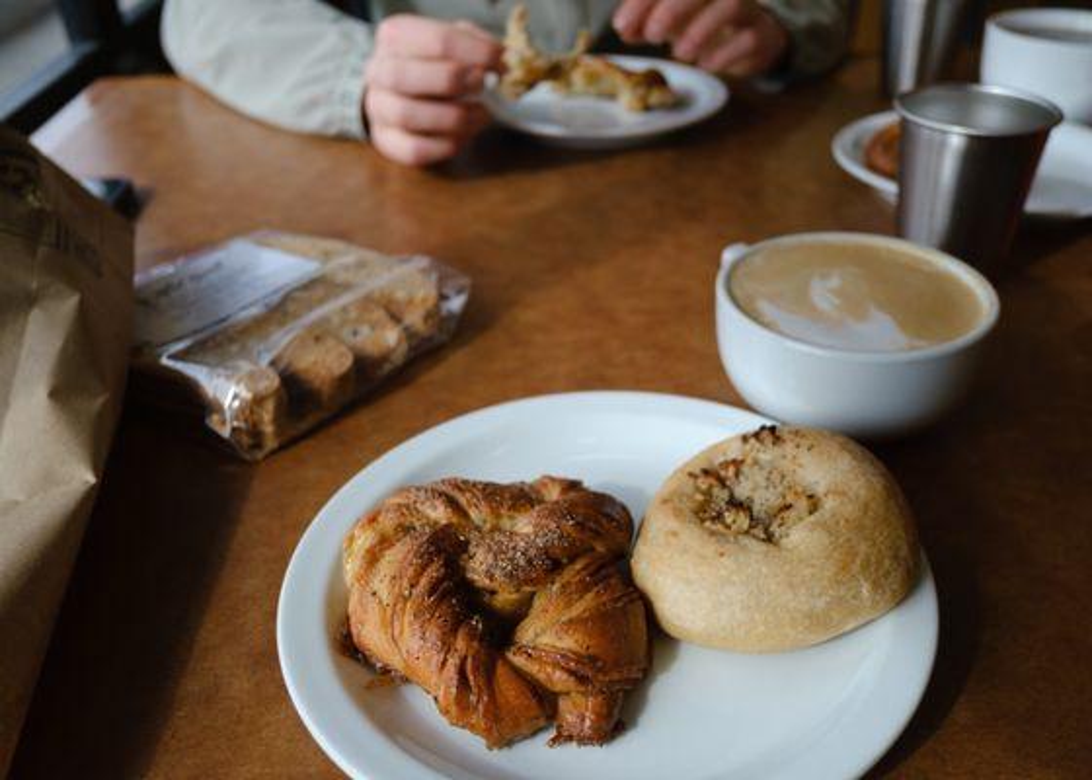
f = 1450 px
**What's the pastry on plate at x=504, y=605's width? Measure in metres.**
Maybe 0.117 m.

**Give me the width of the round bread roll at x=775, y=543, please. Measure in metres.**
My estimate is 0.103 m.

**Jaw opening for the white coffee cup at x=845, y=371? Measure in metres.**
Best guess: 0.106 m.

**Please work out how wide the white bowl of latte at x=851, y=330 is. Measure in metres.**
Close to 0.112 m.

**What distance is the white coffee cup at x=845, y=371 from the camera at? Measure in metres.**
It's roughly 0.585 m from the lens.

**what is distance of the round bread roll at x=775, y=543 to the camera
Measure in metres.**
0.529 m or so.

